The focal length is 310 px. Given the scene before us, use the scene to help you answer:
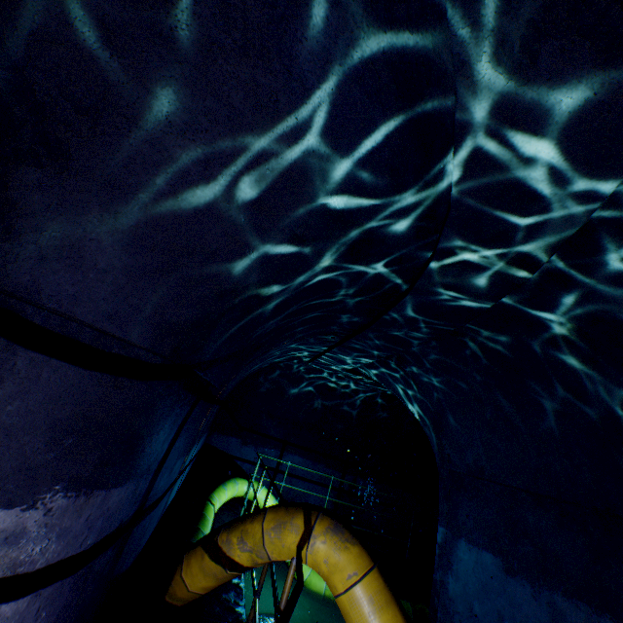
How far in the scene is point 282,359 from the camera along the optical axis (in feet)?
27.2

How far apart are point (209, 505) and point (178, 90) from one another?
6135mm

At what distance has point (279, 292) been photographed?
2807mm

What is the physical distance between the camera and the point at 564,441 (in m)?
3.62

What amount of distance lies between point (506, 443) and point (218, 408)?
6034 mm

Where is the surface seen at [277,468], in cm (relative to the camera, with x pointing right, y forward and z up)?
(-101, 937, -473)

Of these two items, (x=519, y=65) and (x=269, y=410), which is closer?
(x=519, y=65)

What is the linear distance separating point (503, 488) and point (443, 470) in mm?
1395

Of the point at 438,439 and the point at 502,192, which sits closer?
the point at 502,192

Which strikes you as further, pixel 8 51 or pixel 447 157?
pixel 447 157

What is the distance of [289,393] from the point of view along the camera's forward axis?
9.62 meters

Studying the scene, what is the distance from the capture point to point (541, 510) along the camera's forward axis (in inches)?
154

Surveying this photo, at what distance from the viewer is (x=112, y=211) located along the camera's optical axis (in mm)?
1651

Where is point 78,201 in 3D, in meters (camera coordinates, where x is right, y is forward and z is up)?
(-1.18, 1.58, 0.56)

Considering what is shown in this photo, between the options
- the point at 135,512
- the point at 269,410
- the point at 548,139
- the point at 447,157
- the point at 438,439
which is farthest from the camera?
the point at 269,410

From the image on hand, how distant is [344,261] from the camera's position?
9.18ft

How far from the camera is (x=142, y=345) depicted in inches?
79.1

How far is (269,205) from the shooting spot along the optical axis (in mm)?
2012

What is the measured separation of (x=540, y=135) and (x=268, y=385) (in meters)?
8.92

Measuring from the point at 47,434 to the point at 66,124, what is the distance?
1.58 meters

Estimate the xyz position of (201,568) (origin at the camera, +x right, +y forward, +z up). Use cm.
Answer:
(-99, 280, -231)

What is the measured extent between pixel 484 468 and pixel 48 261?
19.4ft

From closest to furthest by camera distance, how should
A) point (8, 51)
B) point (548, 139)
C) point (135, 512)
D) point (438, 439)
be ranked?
point (8, 51), point (548, 139), point (135, 512), point (438, 439)
